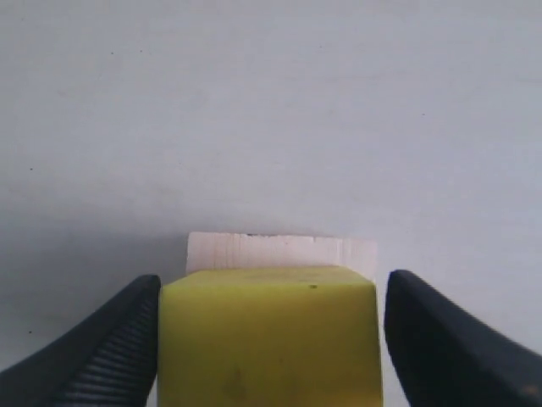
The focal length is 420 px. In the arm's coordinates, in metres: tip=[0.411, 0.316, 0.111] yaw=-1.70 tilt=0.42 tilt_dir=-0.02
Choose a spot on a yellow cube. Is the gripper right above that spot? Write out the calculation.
Yellow cube: at (260, 337)
Spot straight below the gripper: (274, 304)
Error right in the image: about -0.002 m
Error up in the image: about -0.004 m
Image right, in the arm's axes = (cos(yaw), sin(yaw)) = (cos(-1.70), sin(-1.70)) = (-0.129, -0.992)
Image up, in the arm's axes = (-sin(yaw), cos(yaw)) = (0.992, -0.129)
Move = error right * image right + error up * image up = -0.002 * (-0.129, -0.992) + (-0.004) * (0.992, -0.129) = (-0.004, 0.003) m
New position = tip + move = (0.411, 0.316) + (-0.004, 0.003) = (0.407, 0.319) m
Distance to move = sqrt((-0.004)^2 + 0.003^2) = 0.005 m
Lined up (within 0.02 m)? 0.005 < 0.02, so yes
